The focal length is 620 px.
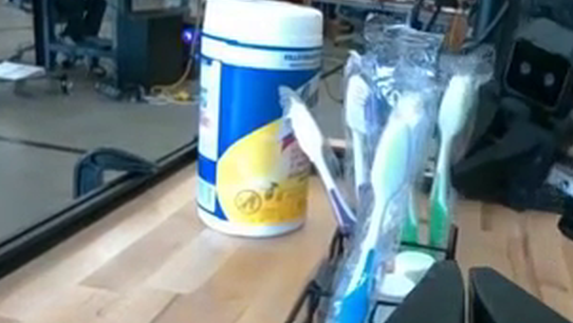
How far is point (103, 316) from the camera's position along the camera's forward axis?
435 mm

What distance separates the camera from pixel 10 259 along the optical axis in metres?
0.483

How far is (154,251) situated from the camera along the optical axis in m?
0.523

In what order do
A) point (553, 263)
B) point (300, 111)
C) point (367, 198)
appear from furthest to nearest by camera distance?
point (553, 263) > point (300, 111) > point (367, 198)

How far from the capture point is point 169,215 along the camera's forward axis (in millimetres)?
587

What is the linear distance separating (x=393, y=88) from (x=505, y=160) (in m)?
0.162

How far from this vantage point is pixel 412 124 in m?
0.244

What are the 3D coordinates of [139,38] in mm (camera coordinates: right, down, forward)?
(-785, -675, 3648)

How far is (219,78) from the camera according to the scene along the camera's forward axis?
536 mm

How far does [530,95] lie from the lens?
0.374 metres

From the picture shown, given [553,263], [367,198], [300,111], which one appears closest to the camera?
[367,198]

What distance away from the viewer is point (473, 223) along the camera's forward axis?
0.607 meters

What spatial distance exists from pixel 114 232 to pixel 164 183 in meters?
0.115

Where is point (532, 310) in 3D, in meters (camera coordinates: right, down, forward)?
(0.034, 0.021, 0.079)

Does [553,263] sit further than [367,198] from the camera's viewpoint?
Yes

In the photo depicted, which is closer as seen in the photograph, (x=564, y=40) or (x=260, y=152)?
(x=564, y=40)

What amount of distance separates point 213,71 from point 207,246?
5.78 inches

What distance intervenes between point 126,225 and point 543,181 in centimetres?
35.6

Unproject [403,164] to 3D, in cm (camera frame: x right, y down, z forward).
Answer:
(4.8, 0.1, 24.8)

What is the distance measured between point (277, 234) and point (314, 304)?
27.2 centimetres

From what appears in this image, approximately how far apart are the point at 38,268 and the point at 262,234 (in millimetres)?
172

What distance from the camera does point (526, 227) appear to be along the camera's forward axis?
0.603 meters
